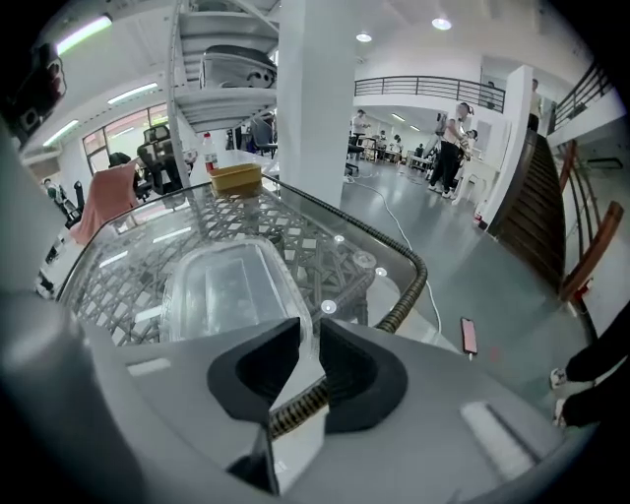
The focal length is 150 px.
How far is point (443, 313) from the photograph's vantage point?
545 millimetres

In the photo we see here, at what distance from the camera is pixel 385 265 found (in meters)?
0.216

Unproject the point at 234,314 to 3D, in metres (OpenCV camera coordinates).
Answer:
(-0.078, 0.065, 0.131)

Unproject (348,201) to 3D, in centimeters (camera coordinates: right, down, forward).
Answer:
(35.6, -48.4, 145.0)

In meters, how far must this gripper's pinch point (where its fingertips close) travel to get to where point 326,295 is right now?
0.073

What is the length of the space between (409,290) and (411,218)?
141.3cm

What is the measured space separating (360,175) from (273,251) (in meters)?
2.662

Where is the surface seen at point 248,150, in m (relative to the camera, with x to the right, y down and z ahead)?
(-2.512, -3.820, 4.871)

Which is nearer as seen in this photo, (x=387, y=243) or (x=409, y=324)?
(x=387, y=243)

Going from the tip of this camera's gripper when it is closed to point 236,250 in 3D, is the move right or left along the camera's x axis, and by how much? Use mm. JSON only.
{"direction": "left", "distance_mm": 94}

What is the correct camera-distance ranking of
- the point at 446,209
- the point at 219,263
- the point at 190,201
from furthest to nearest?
the point at 446,209 > the point at 190,201 > the point at 219,263

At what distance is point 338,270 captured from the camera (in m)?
0.209

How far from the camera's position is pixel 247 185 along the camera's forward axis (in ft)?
1.561

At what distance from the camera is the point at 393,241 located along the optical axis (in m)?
0.240

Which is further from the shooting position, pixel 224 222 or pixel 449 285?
pixel 449 285

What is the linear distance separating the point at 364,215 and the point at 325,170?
68.3cm

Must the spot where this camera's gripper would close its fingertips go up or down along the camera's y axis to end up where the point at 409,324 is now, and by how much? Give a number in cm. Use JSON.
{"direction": "down", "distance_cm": 26.5}

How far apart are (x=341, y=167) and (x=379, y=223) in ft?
2.011

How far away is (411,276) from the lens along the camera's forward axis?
199 mm

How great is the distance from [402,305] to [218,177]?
1.825 ft

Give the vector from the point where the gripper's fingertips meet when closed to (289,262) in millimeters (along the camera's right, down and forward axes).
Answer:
(-28, -33, 111)

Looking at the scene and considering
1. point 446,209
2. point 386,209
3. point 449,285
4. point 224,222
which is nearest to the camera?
point 224,222

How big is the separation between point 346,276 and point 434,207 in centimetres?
210.9

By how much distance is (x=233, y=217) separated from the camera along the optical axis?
31.4cm

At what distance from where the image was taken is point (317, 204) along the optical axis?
35.8 centimetres

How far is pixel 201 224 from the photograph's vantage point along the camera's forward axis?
28.5 cm

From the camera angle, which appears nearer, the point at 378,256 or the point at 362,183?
the point at 378,256
